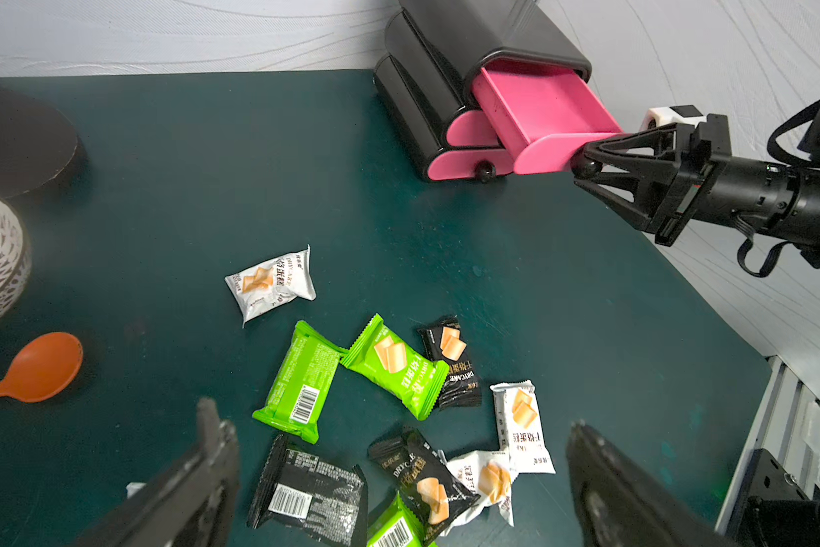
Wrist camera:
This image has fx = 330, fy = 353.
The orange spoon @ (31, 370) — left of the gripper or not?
Yep
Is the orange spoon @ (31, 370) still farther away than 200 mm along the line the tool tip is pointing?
Nope
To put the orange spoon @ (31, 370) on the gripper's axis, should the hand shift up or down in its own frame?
Down
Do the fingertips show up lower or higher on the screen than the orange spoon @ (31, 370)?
Lower
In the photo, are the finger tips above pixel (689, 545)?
Yep
